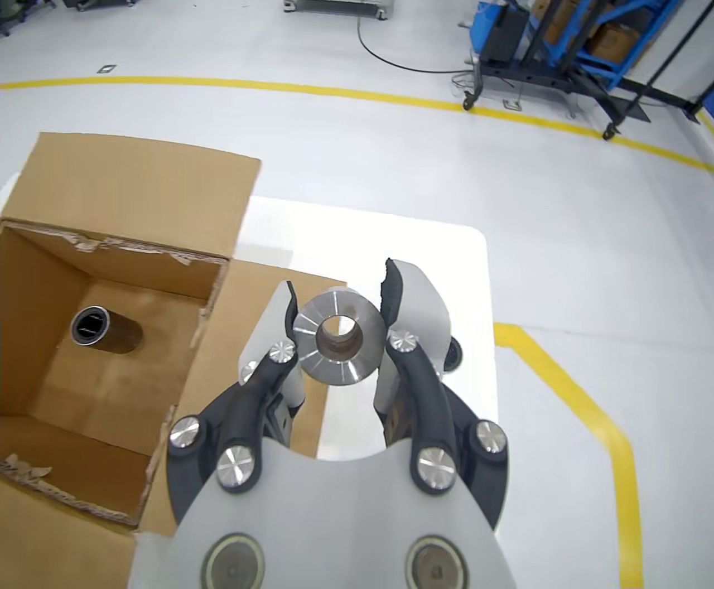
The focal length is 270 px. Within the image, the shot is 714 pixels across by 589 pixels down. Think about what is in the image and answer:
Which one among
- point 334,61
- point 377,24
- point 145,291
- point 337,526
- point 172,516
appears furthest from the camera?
point 377,24

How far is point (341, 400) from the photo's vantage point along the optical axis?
14.52 inches

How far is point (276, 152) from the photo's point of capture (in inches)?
58.29

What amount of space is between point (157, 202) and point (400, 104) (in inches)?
74.56

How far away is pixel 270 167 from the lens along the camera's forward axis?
142.8 cm

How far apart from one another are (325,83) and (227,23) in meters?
1.313

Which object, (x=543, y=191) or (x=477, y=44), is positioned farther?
(x=477, y=44)

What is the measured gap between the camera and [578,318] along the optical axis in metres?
1.067

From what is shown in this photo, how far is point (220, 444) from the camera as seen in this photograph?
6.2 cm

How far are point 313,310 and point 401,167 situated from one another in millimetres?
1535

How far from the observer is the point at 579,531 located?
734 mm

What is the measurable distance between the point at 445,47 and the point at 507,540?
309.5cm

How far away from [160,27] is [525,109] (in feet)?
10.174

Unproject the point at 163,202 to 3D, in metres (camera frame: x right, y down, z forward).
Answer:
(-0.192, -0.087, 0.278)

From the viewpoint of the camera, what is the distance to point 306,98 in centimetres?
170.6

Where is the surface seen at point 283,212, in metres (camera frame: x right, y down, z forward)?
(-0.116, -0.133, 0.493)

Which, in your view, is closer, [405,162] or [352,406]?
[352,406]

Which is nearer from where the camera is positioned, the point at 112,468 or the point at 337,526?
the point at 337,526

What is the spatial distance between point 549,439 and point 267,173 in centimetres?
168.5

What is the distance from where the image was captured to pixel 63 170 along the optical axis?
0.288 m

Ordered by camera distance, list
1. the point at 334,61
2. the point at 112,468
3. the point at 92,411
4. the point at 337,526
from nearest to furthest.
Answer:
the point at 337,526
the point at 112,468
the point at 92,411
the point at 334,61

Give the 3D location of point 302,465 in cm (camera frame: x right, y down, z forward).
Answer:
(-1.0, 4.1, 5.8)

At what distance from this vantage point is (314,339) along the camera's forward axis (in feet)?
0.340
